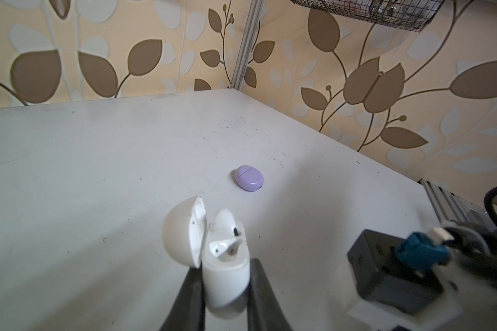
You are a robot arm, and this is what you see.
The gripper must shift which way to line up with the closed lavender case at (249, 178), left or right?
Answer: right
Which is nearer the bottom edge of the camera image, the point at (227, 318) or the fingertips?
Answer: The point at (227, 318).
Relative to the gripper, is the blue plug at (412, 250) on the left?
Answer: Nope.
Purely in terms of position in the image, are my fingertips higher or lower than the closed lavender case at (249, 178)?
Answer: Lower.
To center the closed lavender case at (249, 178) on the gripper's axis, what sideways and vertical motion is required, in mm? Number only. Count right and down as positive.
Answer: (40, 73)
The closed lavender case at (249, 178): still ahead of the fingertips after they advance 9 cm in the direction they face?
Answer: Yep.
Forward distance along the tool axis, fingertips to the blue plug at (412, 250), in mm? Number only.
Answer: 16
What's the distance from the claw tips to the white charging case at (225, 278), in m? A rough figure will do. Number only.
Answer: 0.02
